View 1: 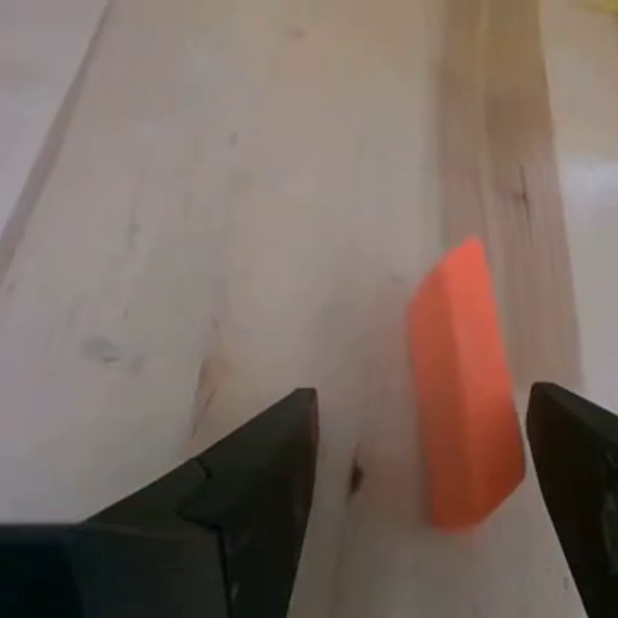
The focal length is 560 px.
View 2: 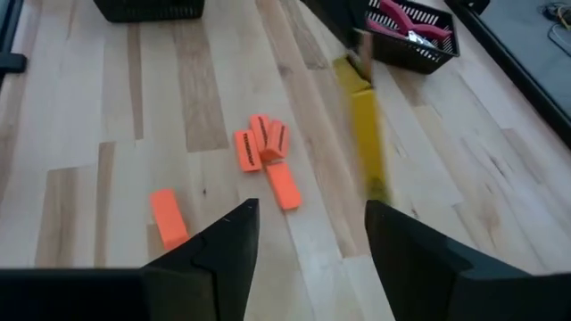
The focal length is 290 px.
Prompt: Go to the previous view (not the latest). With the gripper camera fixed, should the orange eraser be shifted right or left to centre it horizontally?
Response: left

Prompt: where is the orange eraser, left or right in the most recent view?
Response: left

